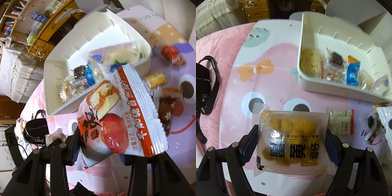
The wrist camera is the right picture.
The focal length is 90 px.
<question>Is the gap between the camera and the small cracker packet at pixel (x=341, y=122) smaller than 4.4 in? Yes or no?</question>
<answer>no</answer>
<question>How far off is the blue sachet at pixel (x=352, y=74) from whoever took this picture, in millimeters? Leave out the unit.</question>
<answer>215</answer>
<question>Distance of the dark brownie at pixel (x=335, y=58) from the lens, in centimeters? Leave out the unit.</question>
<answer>23.4</answer>
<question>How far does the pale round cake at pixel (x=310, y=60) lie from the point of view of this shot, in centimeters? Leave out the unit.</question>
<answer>21.7</answer>
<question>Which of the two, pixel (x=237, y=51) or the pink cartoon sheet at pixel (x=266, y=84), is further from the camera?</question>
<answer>pixel (x=237, y=51)</answer>
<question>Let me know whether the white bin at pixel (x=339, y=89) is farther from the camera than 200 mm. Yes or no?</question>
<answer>no</answer>
